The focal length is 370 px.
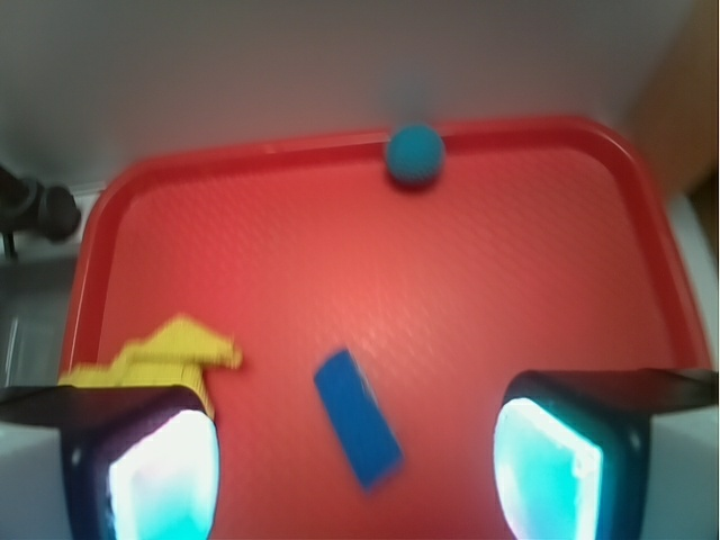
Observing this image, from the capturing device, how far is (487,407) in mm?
263

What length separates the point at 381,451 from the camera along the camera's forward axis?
25.3 cm

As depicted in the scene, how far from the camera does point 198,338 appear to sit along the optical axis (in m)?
0.281

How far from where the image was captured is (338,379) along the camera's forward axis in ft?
0.888

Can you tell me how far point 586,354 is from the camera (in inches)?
10.56
